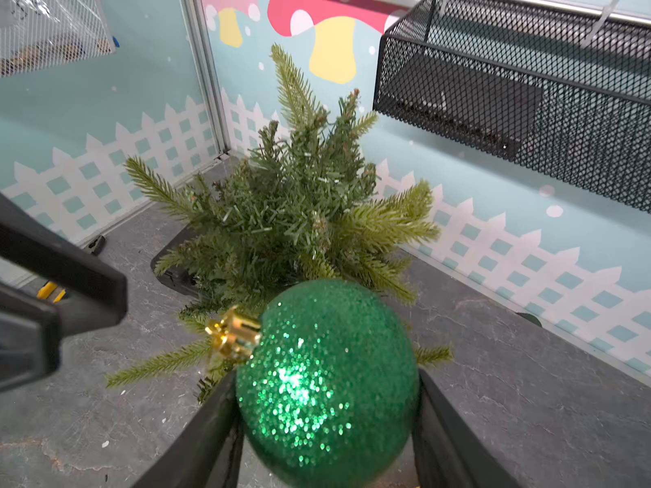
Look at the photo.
**Can you tell if point (346, 44) is more than 20 cm away from the camera?
A. Yes
B. No**
A

**Work out how far point (346, 44) is from point (620, 212).
A. 28.5 cm
B. 50.5 cm**
B

**What is the true 3D distance from point (68, 210) to point (44, 439)?
A. 75.1 cm
B. 42.0 cm**
B

**Distance from point (147, 327) to point (18, 468)?
A. 9.2 cm
B. 2.0 cm
C. 19.9 cm
D. 4.3 cm**
C

**How much farther from the camera is point (68, 210) than point (18, 468)?
A. 9.4 cm
B. 14.8 cm
C. 23.4 cm**
C

**Compared to point (496, 44), how much farther from the lens is point (620, 212)?
A. 5.6 cm
B. 2.9 cm**
A

